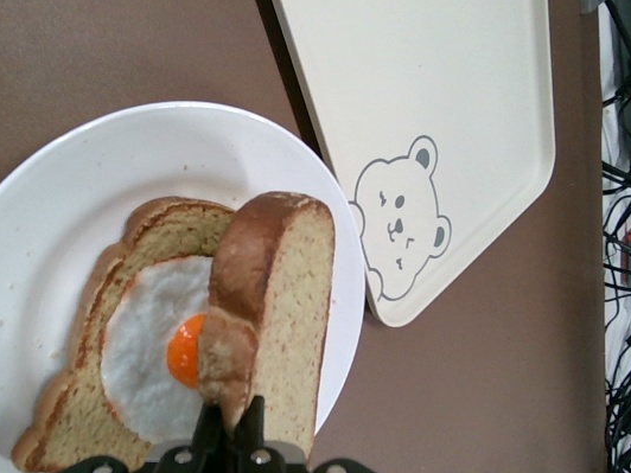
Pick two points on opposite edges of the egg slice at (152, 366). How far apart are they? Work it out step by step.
True span ~ 8.5 cm
Edges: (147, 440), (160, 262)
Span in the image = sqrt((160 - 147)**2 + (440 - 262)**2) = 178 px
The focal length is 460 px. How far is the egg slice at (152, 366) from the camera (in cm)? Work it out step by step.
Depth = focal length * true span / span in the image = 460 * 8.5 / 178 = 22.0 cm
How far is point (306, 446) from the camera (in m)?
0.210
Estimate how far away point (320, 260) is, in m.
0.180
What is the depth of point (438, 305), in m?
0.403
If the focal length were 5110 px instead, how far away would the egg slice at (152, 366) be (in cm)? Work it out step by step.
Depth = focal length * true span / span in the image = 5110 * 8.5 / 178 = 244.0 cm
